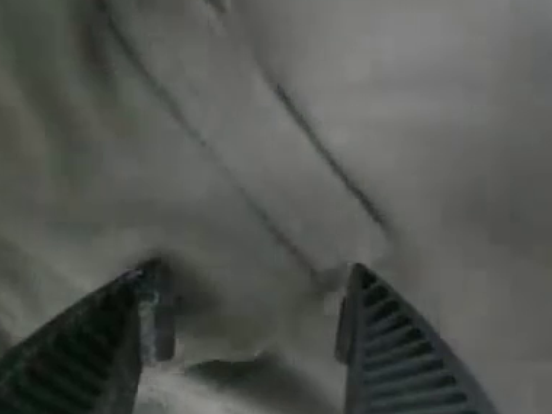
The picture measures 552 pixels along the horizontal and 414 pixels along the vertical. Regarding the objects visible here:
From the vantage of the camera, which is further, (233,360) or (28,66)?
(233,360)

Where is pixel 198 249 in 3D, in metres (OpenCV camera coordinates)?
(-0.017, 0.009, 0.142)

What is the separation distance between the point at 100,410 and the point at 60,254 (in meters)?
0.053

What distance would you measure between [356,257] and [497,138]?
0.040 metres

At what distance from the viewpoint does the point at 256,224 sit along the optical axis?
5.66 inches

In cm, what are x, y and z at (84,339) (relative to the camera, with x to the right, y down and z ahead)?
(-3.1, 2.2, 10.6)

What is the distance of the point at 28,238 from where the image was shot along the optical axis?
0.138 meters

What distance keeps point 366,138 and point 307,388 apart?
61 millimetres

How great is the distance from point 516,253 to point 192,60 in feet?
0.276

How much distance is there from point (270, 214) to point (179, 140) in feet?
0.085

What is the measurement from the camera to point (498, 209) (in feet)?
0.491

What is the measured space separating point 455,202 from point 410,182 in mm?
12

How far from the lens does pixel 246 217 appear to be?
0.143 meters

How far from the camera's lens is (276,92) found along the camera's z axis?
137 millimetres

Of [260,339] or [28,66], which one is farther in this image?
[260,339]

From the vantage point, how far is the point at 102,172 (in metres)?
0.136

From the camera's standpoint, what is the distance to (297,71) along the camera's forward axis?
0.135 m

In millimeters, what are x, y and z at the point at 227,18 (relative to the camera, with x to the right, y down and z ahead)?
(-10, -38, 130)

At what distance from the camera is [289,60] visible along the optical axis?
0.440ft

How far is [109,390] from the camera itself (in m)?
0.098
